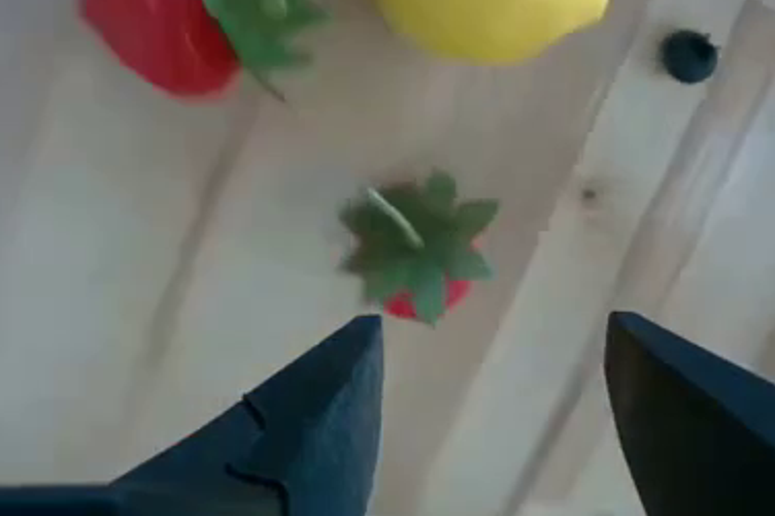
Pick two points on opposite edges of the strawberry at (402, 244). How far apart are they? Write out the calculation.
Actual size ≈ 3.2 cm
Opposite edges: (356, 240), (479, 253)
Size in pixels = √((479 − 356)² + (253 − 240)²) = 124 px
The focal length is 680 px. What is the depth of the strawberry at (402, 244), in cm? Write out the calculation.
Distance from the camera = focal length × actual size / size in pixels = 680 × 3.2 / 124 = 17.5 cm
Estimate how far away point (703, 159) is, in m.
0.215
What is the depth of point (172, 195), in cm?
16.5
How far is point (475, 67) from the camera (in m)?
0.179
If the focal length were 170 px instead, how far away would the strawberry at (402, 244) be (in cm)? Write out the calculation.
Distance from the camera = focal length × actual size / size in pixels = 170 × 3.2 / 124 = 4.4 cm
